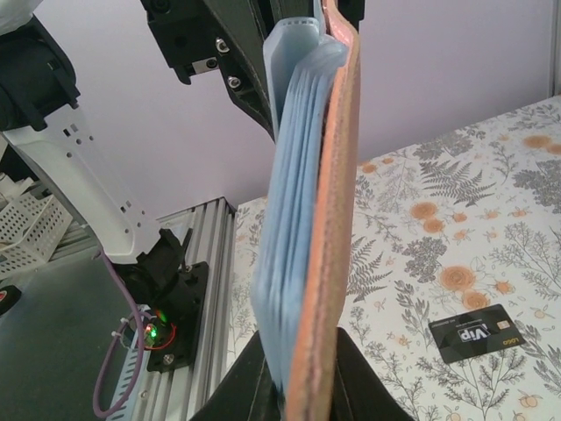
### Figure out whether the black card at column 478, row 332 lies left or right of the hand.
right

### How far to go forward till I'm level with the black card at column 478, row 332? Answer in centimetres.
24.9 centimetres

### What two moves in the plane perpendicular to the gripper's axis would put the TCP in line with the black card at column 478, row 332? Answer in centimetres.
19.0 centimetres right, then 22.3 centimetres down

